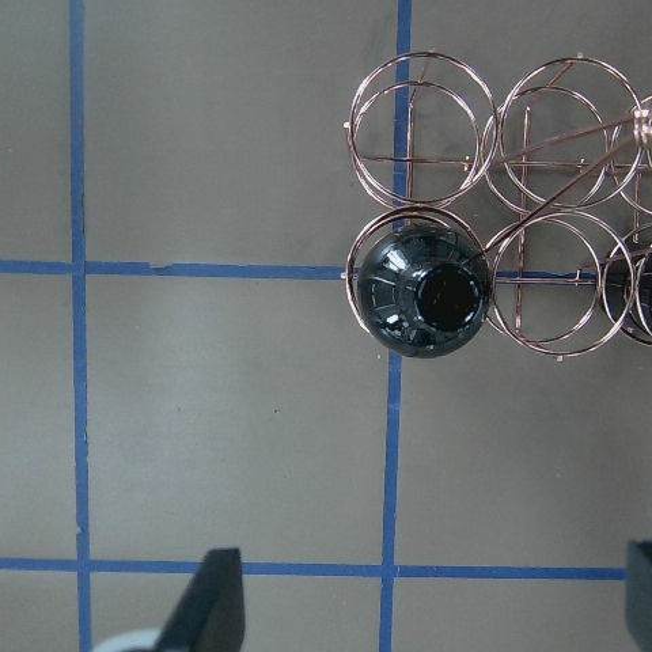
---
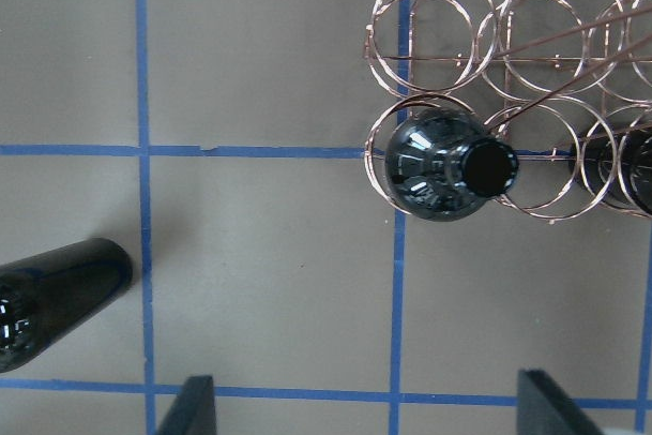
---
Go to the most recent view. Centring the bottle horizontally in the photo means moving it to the right.
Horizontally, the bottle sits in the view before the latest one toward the right.
